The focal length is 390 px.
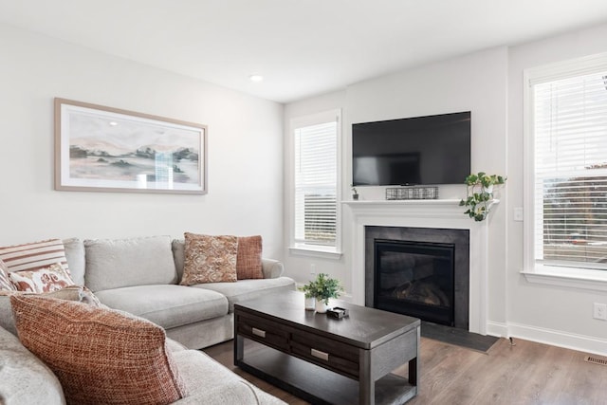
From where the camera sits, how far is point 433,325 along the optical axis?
12.2 ft

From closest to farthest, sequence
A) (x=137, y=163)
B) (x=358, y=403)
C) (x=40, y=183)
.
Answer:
(x=358, y=403) → (x=40, y=183) → (x=137, y=163)

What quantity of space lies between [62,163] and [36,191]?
0.30 metres

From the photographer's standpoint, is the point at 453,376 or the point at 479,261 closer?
the point at 453,376

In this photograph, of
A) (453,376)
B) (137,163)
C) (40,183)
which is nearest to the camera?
(453,376)

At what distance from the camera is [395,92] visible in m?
4.15

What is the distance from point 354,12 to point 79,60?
2.44 meters

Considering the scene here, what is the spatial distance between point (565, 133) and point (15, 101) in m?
4.52

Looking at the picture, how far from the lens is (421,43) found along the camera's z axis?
3377 mm

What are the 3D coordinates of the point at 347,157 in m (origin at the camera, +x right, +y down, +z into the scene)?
(0.53, -0.53, 4.61)

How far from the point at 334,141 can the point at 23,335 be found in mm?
4080

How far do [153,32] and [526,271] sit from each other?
377cm

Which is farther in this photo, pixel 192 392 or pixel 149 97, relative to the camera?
pixel 149 97

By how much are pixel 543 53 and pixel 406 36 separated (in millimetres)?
1216

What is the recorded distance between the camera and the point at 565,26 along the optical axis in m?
3.07

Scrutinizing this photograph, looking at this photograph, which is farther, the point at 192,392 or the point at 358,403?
the point at 358,403

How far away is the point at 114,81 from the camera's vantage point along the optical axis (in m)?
3.65

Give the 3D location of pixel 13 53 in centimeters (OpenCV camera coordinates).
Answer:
(-231, -119, 308)

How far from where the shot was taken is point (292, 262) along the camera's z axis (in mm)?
5234

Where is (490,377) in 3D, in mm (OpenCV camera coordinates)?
(1282, 1195, 2645)

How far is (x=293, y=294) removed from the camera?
3.08 m

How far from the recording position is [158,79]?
3.99 meters

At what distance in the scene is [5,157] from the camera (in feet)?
9.98
